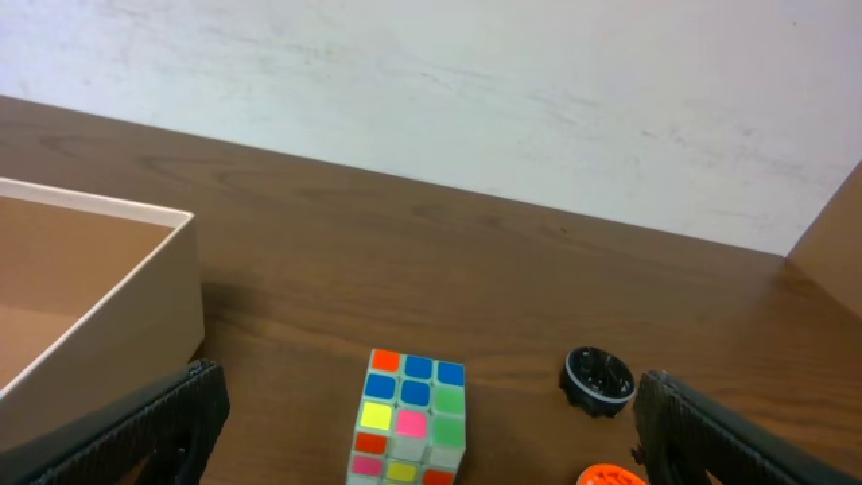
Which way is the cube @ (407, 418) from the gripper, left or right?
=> Left.
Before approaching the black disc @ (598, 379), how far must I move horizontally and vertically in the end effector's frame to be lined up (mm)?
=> Right 125 millimetres, down 155 millimetres.
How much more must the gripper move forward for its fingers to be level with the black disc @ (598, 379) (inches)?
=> 7.0 inches.
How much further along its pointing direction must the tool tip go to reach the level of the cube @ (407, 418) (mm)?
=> 91 millimetres.
